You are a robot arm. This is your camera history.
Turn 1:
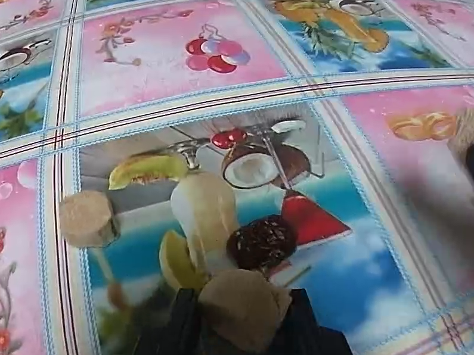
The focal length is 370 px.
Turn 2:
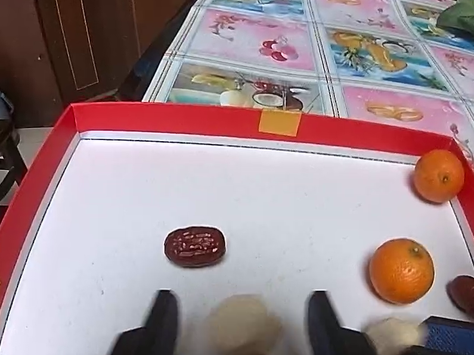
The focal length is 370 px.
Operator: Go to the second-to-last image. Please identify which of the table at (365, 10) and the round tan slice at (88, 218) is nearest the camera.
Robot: the round tan slice
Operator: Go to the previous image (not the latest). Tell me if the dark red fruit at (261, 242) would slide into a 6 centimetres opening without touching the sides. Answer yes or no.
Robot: yes
